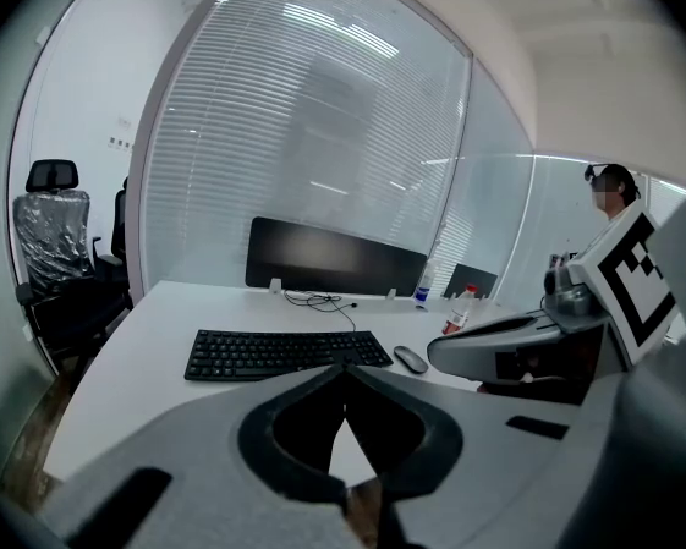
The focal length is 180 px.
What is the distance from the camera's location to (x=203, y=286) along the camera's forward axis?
1.741ft

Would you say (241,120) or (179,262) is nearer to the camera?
(241,120)

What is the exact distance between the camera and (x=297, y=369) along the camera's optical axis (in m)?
0.329

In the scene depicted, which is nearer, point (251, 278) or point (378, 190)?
point (251, 278)

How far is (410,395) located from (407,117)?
0.944m

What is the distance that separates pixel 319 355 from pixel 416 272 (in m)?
0.682

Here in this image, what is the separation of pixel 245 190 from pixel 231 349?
469 mm

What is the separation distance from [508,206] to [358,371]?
178.5 centimetres

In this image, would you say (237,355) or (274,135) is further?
(274,135)

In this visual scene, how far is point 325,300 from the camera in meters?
0.690

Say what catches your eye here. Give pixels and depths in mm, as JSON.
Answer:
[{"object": "mouse", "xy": [412, 360], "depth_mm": 450}, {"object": "keyboard", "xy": [283, 352], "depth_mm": 361}]

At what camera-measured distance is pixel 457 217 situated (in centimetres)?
92.5

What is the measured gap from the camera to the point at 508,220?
47.40 inches

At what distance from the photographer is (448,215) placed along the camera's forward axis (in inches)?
35.10

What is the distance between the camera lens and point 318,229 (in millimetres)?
613

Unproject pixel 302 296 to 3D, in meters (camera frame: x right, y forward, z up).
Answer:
(-0.149, 0.667, -0.081)

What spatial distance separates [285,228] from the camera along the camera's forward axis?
0.568m

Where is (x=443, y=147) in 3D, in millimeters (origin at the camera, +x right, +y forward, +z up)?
(491, 740, 628)
